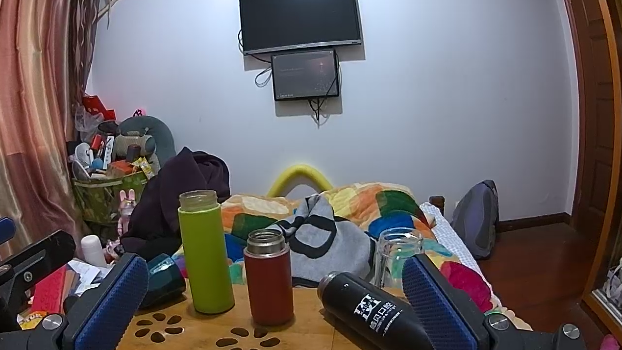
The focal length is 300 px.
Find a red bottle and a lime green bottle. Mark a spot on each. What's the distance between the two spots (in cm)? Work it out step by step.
Red bottle: at (267, 253), depth ≈ 37.0 cm
Lime green bottle: at (207, 270), depth ≈ 40.9 cm
Gap in the image plane ≈ 9.5 cm
Depth gap = 40.9 - 37.0 = 3.9 cm
Straight-line distance = √(gap in the image plane² + depth gap²) = √(9.5² + 3.9²) = 10.3 cm
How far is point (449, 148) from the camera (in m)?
1.715
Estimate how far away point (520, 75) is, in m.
1.481
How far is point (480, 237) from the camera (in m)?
1.464
